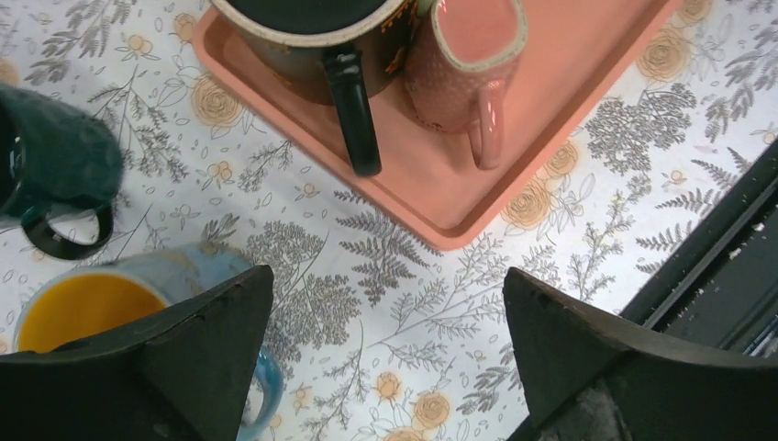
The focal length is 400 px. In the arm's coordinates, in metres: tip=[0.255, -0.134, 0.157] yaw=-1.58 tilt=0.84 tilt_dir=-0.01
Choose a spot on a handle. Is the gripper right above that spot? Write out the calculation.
Handle: pixel (341, 62)
Going straight down, the gripper lands at: (387, 244)
Gap right in the image ≈ -0.019 m
Gap up in the image ≈ 0.089 m
Image right, in the arm's axes = (cos(yaw), sin(yaw)) = (cos(-1.58), sin(-1.58)) = (-0.009, -1.000)
Image up, in the arm's axes = (-sin(yaw), cos(yaw)) = (1.000, -0.009)
Move = gap right · image right + gap up · image up = -0.019 · (-0.009, -1.000) + 0.089 · (1.000, -0.009) = (0.089, 0.018) m
New position = tip + move = (0.255, -0.134) + (0.089, 0.018) = (0.344, -0.116) m
Distance to move = √(0.089² + 0.018²) = 0.091 m
Lined up (within 0.02 m)? 0.091 ≥ 0.02, so no
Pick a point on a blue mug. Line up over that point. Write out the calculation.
Blue mug: pixel (150, 280)
Going straight down, the gripper lands at: (387, 244)
Gap right in the image ≈ -0.112 m
Gap up in the image ≈ -0.009 m
Image right, in the arm's axes = (cos(yaw), sin(yaw)) = (cos(-1.58), sin(-1.58)) = (-0.009, -1.000)
Image up, in the arm's axes = (-sin(yaw), cos(yaw)) = (1.000, -0.009)
Move = gap right · image right + gap up · image up = -0.112 · (-0.009, -1.000) + (-0.009) · (1.000, -0.009) = (-0.008, 0.112) m
New position = tip + move = (0.255, -0.134) + (-0.008, 0.112) = (0.247, -0.022) m
Distance to move = √((-0.008)² + 0.112²) = 0.112 m
Lined up to begin with (within 0.02 m)? 0.112 ≥ 0.02, so no
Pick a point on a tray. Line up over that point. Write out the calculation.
Tray: pixel (444, 197)
Going straight down, the gripper lands at: (387, 244)
Gap right in the image ≈ 0.040 m
Gap up in the image ≈ 0.033 m
Image right, in the arm's axes = (cos(yaw), sin(yaw)) = (cos(-1.58), sin(-1.58)) = (-0.009, -1.000)
Image up, in the arm's axes = (-sin(yaw), cos(yaw)) = (1.000, -0.009)
Move = gap right · image right + gap up · image up = 0.040 · (-0.009, -1.000) + 0.033 · (1.000, -0.009) = (0.033, -0.040) m
New position = tip + move = (0.255, -0.134) + (0.033, -0.040) = (0.288, -0.174) m
Distance to move = √(0.033² + (-0.040)²) = 0.052 m
Lined up to begin with (within 0.02 m)? 0.052 ≥ 0.02, so no
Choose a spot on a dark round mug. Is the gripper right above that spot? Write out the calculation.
Dark round mug: pixel (61, 153)
Going straight down, the gripper lands at: (387, 244)
Gap right in the image ≈ -0.196 m
Gap up in the image ≈ 0.059 m
Image right, in the arm's axes = (cos(yaw), sin(yaw)) = (cos(-1.58), sin(-1.58)) = (-0.009, -1.000)
Image up, in the arm's axes = (-sin(yaw), cos(yaw)) = (1.000, -0.009)
Move = gap right · image right + gap up · image up = -0.196 · (-0.009, -1.000) + 0.059 · (1.000, -0.009) = (0.061, 0.195) m
New position = tip + move = (0.255, -0.134) + (0.061, 0.195) = (0.316, 0.061) m
Distance to move = √(0.061² + 0.195²) = 0.204 m
Lined up (within 0.02 m)? 0.204 ≥ 0.02, so no
